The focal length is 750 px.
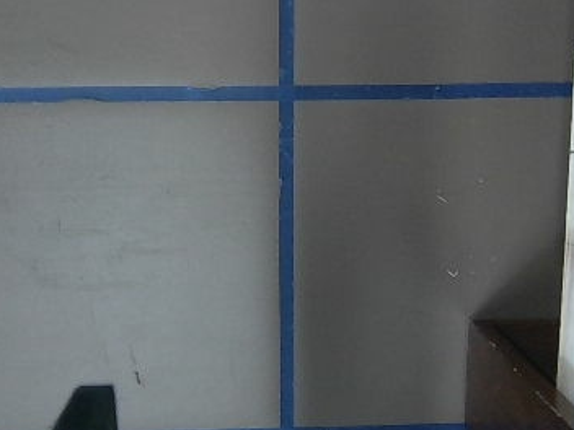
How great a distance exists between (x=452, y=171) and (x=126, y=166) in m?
0.218

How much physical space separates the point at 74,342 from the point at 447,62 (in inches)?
12.32

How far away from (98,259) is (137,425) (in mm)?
118

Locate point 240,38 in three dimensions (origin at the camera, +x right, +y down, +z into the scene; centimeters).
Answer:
(-3.0, -11.6, 48.9)

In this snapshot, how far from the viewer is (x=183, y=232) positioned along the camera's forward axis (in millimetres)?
505

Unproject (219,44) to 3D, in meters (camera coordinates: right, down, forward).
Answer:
(-0.044, -0.112, 0.489)

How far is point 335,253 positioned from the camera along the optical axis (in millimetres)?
512

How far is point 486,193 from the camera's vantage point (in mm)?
510

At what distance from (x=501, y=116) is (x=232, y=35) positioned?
0.614 ft

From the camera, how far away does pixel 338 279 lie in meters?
0.514

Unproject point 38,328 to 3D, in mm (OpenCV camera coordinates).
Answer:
(-167, 76, 510)

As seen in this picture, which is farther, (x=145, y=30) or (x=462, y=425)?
(x=462, y=425)

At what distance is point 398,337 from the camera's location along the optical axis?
0.522m

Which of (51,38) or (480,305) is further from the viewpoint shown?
(480,305)

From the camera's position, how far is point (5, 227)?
50.0 centimetres

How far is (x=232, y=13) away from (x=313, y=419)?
281mm

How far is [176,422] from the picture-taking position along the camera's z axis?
0.524 meters

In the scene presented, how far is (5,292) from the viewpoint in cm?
50.6

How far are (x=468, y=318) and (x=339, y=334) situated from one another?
89mm

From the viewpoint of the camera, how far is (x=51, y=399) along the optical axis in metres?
0.518
